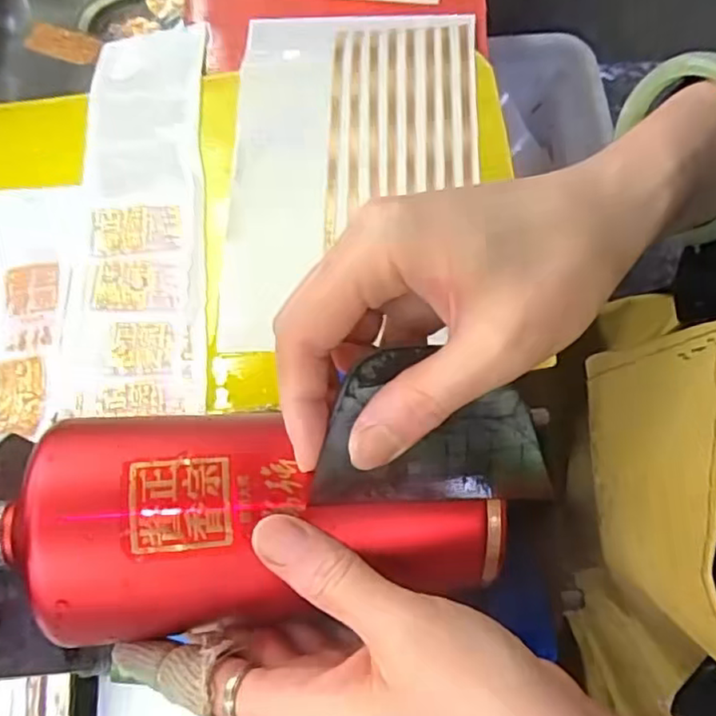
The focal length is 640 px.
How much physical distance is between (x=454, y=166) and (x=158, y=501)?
305mm

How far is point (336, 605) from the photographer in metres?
0.199

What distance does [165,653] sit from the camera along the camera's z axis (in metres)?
0.227

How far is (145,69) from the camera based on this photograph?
0.480 meters

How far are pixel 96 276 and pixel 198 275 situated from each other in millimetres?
65

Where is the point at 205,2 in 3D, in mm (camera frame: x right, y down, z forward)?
(-106, -250, 505)

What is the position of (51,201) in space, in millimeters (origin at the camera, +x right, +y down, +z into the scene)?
(-194, -96, 444)

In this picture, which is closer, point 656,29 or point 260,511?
point 260,511

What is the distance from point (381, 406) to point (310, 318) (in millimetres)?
37

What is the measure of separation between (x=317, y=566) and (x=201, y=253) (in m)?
0.260

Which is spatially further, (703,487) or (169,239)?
(169,239)

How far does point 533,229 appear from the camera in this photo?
0.659 ft

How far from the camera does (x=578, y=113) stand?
45.85 inches

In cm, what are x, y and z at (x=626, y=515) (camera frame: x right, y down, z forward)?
(9.6, 5.7, 21.6)

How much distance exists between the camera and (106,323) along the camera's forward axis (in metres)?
0.405

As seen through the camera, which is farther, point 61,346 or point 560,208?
point 61,346

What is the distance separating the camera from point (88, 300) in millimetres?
414

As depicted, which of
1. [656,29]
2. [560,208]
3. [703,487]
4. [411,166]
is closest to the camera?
[703,487]

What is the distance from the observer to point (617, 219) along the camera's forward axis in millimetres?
206

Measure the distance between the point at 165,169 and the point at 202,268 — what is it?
0.079 m

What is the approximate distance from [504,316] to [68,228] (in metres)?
0.335

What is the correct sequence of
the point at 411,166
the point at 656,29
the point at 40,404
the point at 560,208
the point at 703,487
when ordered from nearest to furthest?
the point at 703,487 → the point at 560,208 → the point at 40,404 → the point at 411,166 → the point at 656,29

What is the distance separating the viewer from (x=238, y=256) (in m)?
0.412
